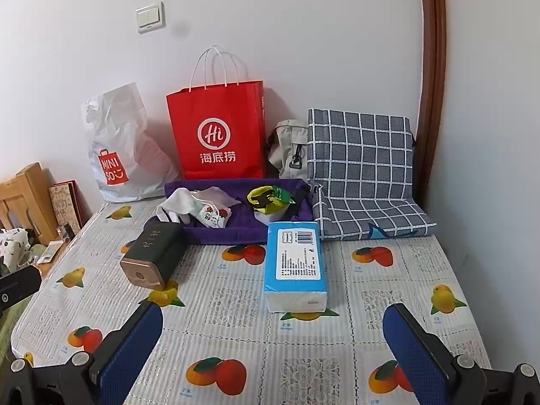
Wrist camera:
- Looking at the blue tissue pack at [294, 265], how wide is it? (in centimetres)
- About 8.8 centimetres
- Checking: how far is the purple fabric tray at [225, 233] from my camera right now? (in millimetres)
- About 494 millimetres
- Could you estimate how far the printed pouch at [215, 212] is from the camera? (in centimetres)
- About 54.4 centimetres
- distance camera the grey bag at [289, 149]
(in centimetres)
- About 64.2 centimetres
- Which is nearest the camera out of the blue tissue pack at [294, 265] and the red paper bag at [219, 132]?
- The blue tissue pack
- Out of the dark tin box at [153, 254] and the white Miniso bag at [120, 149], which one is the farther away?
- The white Miniso bag
